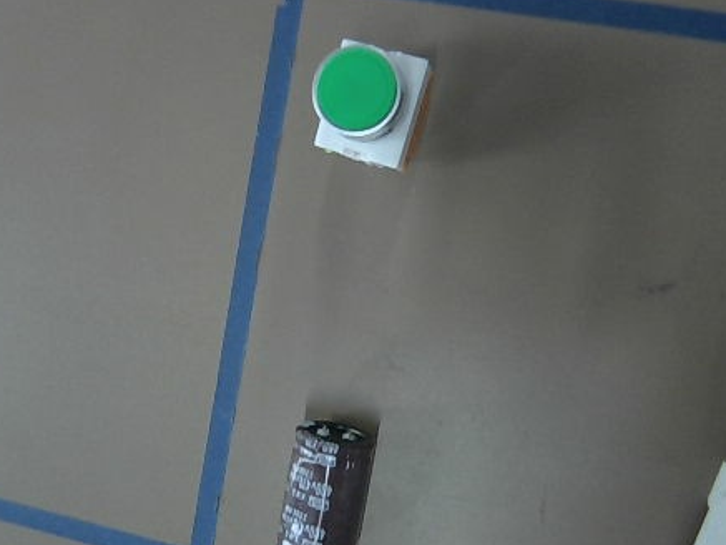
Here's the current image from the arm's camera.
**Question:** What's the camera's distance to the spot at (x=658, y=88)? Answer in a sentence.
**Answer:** From the lens, the spot at (x=658, y=88) is about 0.275 metres away.

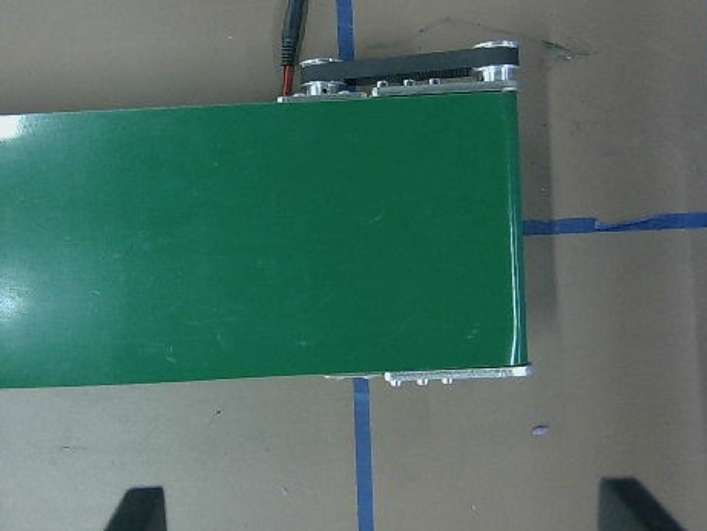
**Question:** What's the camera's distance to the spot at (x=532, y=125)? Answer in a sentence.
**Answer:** From the lens, the spot at (x=532, y=125) is about 0.450 metres away.

